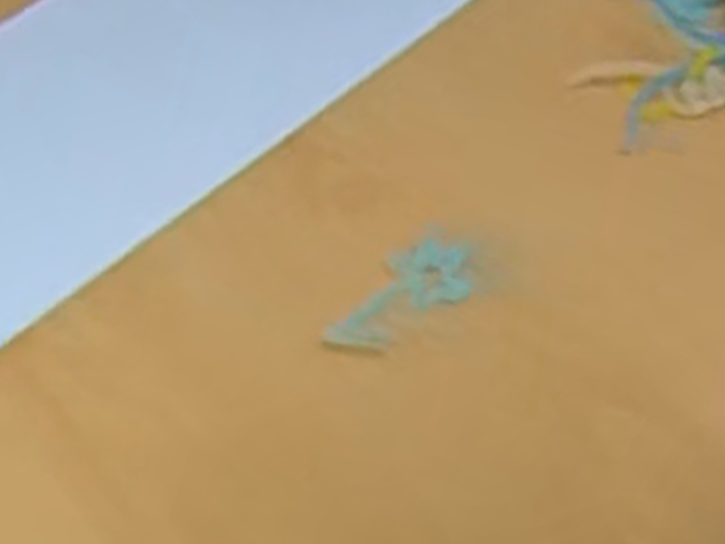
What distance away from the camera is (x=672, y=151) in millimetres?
864

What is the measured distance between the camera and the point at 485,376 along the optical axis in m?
0.805

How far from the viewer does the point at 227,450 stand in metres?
0.787

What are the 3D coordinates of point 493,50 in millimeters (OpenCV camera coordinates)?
(81, -136, 908)

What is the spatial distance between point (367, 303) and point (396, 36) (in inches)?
9.52

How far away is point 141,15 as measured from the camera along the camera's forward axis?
95.7 cm

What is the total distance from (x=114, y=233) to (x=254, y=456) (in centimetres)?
26.8

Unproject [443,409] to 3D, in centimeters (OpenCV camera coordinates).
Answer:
(4.4, 7.3, 79.5)

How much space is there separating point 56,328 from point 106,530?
0.128 meters

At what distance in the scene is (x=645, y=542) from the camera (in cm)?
74.9

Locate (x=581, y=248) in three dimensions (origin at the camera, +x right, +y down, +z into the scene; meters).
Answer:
(0.125, -0.013, 0.836)

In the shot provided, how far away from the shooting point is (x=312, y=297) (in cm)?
83.0

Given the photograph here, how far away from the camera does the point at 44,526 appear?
77.9 cm

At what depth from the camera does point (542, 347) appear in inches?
31.94

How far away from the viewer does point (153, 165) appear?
995 millimetres
